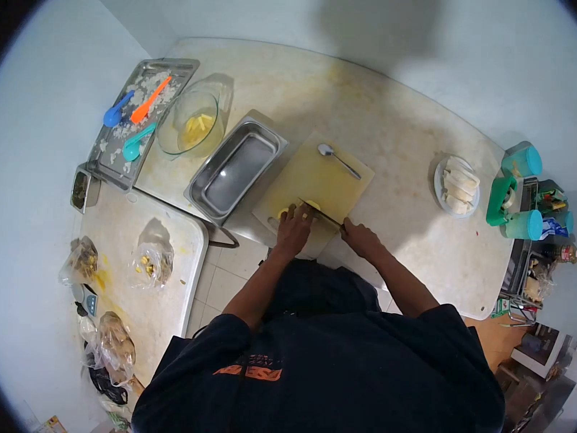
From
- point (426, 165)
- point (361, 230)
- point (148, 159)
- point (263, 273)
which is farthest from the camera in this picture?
point (148, 159)

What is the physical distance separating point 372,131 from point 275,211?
1.394 ft

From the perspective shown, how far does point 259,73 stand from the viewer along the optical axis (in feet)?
2.397

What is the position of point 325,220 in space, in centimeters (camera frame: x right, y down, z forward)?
(10.6, 1.2, 64.1)

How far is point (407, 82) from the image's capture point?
643mm

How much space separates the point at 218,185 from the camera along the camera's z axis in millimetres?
745

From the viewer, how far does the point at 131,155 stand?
2.345 feet

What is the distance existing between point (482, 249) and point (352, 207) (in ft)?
1.840

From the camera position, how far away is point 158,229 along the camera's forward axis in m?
0.713

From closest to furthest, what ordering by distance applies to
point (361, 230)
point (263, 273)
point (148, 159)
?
1. point (263, 273)
2. point (361, 230)
3. point (148, 159)

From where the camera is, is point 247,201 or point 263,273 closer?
point 263,273

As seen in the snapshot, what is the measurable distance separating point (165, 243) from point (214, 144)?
0.386 meters

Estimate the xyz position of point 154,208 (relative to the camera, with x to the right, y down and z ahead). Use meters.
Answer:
(-0.494, -0.033, 0.714)

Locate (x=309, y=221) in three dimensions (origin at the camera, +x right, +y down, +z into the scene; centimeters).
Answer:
(6.0, 1.5, 64.2)

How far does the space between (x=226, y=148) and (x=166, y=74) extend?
0.552 metres

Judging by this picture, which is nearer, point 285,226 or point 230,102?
point 285,226

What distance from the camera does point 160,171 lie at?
2.370ft

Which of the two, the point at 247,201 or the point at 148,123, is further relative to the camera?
the point at 148,123

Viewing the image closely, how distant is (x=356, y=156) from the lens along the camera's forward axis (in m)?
0.679

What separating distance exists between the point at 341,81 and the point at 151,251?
0.881 meters

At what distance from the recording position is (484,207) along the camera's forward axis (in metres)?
0.621

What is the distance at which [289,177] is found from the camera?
685mm

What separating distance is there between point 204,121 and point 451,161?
0.885 metres
